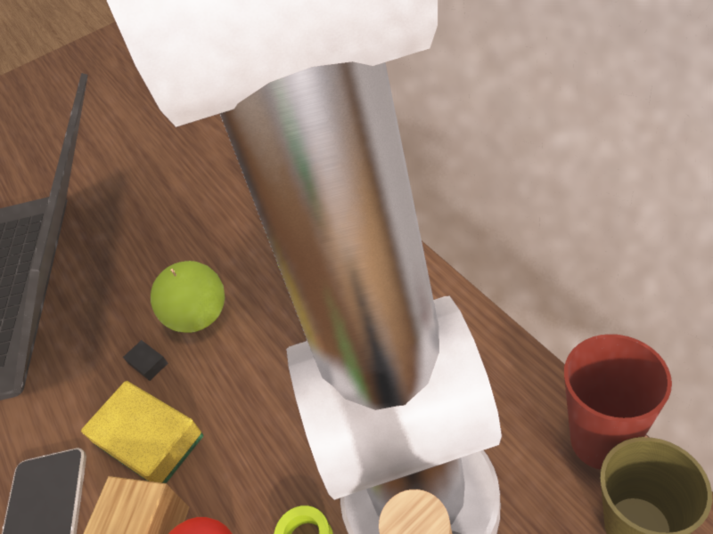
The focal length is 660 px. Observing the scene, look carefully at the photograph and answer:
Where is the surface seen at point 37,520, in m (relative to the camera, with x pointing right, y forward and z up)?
(-0.306, 0.634, -0.244)

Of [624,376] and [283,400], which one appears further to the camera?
[283,400]

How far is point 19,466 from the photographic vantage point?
677mm

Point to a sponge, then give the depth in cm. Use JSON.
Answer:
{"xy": [143, 433], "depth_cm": 64.7}

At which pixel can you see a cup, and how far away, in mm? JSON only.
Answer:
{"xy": [612, 391], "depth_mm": 578}

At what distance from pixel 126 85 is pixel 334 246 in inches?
38.74

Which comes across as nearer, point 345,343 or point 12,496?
point 345,343

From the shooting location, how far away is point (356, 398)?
38.5 cm

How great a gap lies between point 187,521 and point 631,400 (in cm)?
39.4

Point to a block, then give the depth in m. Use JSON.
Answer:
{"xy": [145, 360], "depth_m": 0.731}

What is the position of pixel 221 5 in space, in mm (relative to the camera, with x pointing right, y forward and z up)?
(-46, 227, 90)

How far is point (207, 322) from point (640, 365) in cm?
44.4

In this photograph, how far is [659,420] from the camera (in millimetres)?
1115

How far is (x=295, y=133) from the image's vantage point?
27.4cm

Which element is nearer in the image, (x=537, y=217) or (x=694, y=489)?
(x=694, y=489)

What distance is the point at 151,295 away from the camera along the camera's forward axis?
2.389 feet

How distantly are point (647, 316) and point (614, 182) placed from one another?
0.752 feet

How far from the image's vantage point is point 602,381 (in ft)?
1.879

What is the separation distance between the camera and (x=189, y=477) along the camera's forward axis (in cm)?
64.4

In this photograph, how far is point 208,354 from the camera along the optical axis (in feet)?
2.422
